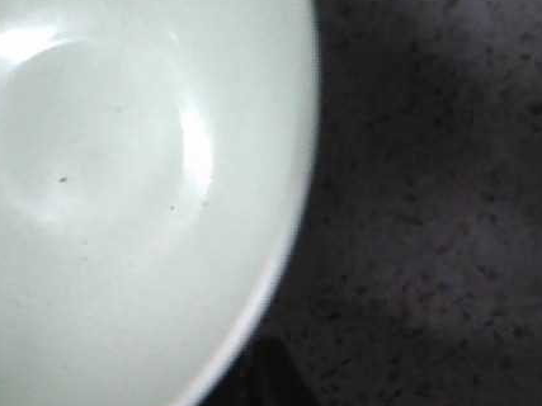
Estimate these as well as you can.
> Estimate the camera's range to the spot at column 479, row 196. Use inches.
5.3in
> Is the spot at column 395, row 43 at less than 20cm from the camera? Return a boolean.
true
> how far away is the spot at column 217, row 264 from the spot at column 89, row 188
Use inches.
1.7in
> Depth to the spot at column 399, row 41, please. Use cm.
14.1cm
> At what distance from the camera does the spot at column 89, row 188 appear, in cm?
14.7cm
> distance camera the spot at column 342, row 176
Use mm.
142mm
